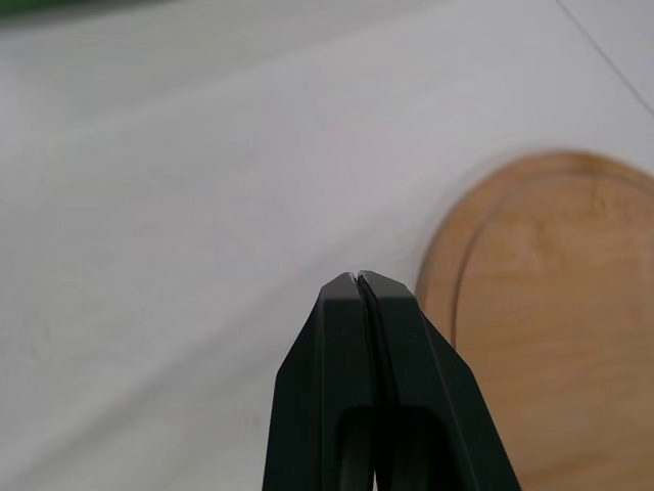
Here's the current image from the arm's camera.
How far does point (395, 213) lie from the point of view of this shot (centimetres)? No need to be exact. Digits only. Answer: 20
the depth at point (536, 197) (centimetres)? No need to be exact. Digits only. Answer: 21
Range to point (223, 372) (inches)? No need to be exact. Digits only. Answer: 7
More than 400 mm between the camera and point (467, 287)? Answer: no
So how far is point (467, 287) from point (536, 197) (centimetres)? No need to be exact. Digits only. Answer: 7
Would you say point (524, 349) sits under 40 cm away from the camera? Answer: yes
